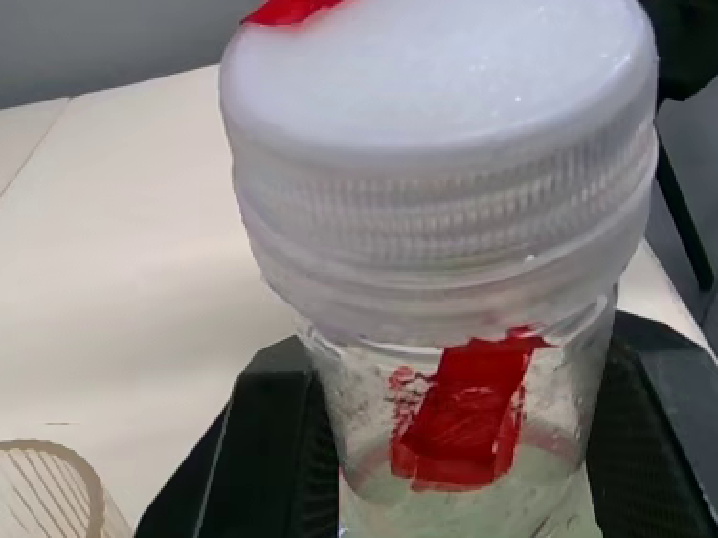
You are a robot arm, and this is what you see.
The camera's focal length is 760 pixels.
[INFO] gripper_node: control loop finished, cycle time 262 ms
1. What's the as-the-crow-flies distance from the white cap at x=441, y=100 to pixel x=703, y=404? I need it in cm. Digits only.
3.5
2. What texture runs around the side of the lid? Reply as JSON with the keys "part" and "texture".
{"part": "side of the lid", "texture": "fine vertical ridges"}
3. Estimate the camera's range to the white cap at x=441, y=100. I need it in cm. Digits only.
5.8
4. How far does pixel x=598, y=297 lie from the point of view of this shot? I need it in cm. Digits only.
6.4
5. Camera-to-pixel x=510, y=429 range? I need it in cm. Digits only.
7.0
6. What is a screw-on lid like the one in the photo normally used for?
It is normally used to close a container so that its contents don't spill out.
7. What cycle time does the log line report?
The log line reports a cycle time of 262 ms.
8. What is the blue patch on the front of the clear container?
The patch on the front of the clear container is red, not blue, and it looks like a worn piece of tape or paint.
